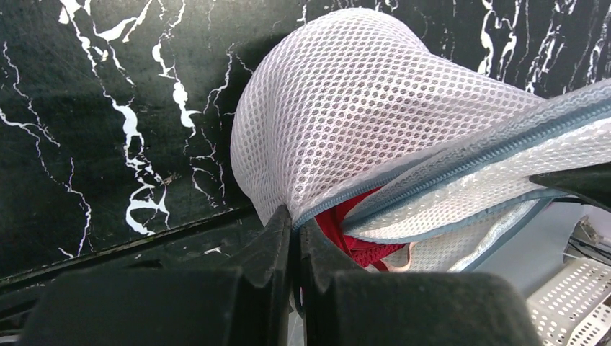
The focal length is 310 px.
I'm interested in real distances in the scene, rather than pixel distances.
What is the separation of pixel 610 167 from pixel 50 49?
0.29m

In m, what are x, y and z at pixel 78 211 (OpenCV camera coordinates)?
(-0.135, 0.022, 0.188)

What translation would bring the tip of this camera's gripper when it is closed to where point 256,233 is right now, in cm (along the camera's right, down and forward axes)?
(-3.4, 3.0, 11.1)

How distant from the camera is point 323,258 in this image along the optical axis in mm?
84

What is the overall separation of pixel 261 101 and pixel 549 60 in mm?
417

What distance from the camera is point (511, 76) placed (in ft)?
1.18

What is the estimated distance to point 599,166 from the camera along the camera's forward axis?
0.523 feet

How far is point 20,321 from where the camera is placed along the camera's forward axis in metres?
0.19

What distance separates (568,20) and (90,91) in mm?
513

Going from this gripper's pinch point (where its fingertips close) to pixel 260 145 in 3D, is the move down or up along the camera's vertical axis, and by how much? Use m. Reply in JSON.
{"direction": "up", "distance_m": 0.033}

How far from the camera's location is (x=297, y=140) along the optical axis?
13.5 cm

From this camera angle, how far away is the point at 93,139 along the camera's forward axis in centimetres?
18.0

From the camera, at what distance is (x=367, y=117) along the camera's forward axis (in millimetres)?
134

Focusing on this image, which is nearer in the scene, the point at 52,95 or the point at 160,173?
the point at 52,95

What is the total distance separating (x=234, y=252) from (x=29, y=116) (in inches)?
6.32

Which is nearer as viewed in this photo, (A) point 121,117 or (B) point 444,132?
(B) point 444,132

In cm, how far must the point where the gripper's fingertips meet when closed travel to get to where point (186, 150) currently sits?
10.0

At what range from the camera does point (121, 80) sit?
6.98 inches

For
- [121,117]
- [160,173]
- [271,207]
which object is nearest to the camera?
[271,207]

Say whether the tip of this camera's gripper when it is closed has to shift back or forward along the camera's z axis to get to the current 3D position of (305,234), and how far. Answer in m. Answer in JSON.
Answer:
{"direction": "back", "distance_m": 0.044}

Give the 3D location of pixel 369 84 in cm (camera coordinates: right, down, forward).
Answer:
(3.1, -4.1, 13.8)

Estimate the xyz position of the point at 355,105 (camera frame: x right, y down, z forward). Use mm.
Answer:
(24, -30, 135)

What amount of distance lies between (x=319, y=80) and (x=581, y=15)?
450mm

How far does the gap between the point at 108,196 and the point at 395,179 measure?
173 millimetres

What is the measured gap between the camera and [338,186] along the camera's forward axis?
128 millimetres

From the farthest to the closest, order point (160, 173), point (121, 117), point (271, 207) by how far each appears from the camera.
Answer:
point (160, 173) > point (121, 117) > point (271, 207)

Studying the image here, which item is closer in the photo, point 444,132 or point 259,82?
point 444,132
